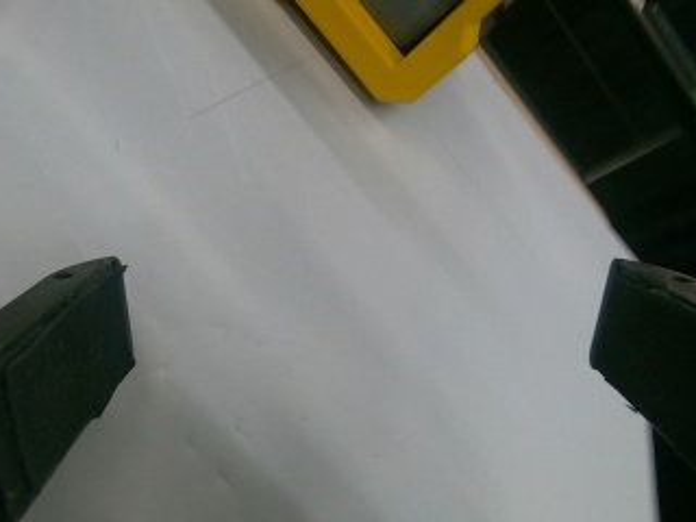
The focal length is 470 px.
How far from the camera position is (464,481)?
0.17m

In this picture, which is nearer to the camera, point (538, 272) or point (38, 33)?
point (38, 33)

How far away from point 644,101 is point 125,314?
5.675 feet

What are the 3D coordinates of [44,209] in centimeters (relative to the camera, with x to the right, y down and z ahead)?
(-7.1, -1.2, 10.6)

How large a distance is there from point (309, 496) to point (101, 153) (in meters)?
0.11

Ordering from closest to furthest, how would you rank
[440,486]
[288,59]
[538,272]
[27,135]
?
[27,135] < [440,486] < [288,59] < [538,272]

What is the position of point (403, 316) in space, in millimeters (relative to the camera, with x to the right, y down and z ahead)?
(21, 21, 179)

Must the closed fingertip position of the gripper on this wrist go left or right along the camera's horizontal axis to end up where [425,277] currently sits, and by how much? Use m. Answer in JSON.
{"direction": "right", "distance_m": 0.029}

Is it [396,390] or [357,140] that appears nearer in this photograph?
[396,390]

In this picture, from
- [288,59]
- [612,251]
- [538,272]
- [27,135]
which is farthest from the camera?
[612,251]

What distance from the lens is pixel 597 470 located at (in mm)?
231

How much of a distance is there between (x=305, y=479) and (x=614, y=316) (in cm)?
8.4

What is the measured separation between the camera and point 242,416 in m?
0.12

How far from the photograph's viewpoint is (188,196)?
5.30 inches

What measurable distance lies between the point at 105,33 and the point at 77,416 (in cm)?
12.0

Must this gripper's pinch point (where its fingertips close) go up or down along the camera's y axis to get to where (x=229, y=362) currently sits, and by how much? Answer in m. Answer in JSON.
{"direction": "down", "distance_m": 0.020}

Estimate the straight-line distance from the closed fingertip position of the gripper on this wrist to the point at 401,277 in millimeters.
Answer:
77

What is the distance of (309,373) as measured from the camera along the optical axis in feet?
0.46

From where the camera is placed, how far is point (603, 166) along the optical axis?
57.87 inches

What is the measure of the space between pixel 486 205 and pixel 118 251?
0.676 ft

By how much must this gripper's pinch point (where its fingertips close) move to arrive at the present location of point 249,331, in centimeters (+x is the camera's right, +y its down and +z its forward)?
(-3.0, 1.3, 1.8)

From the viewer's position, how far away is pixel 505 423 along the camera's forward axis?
196 millimetres

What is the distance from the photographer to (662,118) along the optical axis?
142.4cm

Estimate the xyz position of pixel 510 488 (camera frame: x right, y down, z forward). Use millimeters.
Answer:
(61, 85, 180)

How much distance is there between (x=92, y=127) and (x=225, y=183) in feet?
0.13

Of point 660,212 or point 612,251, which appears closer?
point 612,251

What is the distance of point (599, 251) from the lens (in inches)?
14.74
